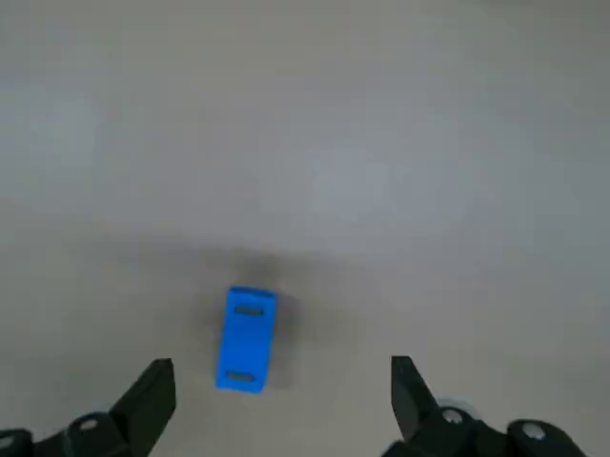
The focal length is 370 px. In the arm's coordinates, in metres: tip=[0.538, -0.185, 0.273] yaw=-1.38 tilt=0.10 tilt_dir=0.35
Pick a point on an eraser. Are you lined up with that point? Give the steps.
Eraser: pixel (246, 337)
Where the gripper would land: (303, 273)
Offset right in the picture ~ -0.060 m
Offset up in the picture ~ -0.065 m
Picture right, in the arm's axes = (cos(yaw), sin(yaw)) = (cos(-1.38), sin(-1.38)) = (0.190, -0.982)
Picture up, in the arm's axes = (-sin(yaw), cos(yaw)) = (0.982, 0.190)
Move = offset right * picture right + offset up * picture up = -0.060 * (0.190, -0.982) + (-0.065) * (0.982, 0.190) = (-0.075, 0.047) m
Goal = tip + move = (0.538, -0.185) + (-0.075, 0.047) = (0.463, -0.138) m
Length of the move = sqrt((-0.075)**2 + 0.047**2) = 0.089 m
Lined up (within 0.02 m)? 0.089 >= 0.02, so no
